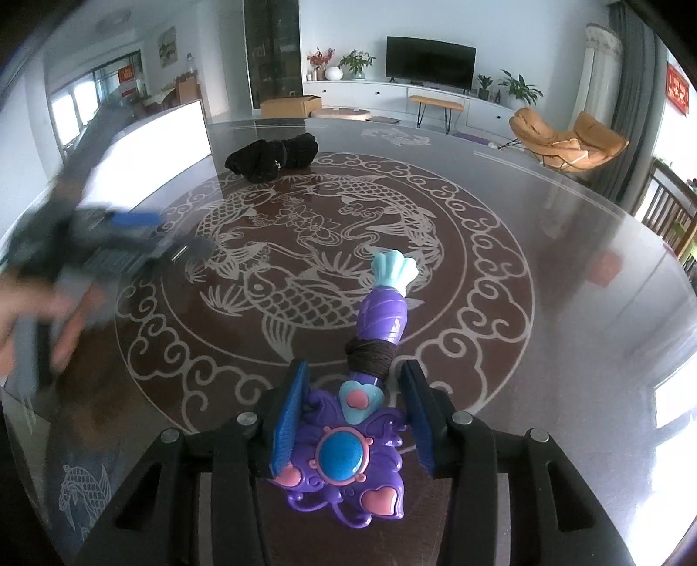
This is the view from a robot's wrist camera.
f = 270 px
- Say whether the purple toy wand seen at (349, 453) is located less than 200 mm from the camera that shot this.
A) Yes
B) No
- A
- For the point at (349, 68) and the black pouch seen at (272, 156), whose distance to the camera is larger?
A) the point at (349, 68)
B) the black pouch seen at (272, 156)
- A
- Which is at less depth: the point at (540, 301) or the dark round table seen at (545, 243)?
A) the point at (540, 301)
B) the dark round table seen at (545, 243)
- A
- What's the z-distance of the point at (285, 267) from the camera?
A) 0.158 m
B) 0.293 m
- A
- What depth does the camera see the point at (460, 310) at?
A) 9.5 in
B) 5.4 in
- B
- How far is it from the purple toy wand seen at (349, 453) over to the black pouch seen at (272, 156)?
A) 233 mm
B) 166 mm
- A
